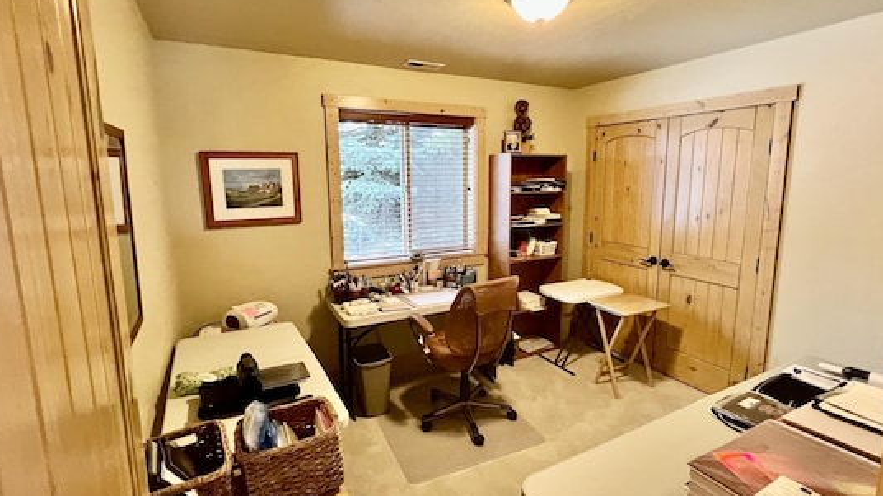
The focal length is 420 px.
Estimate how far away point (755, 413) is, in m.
1.394
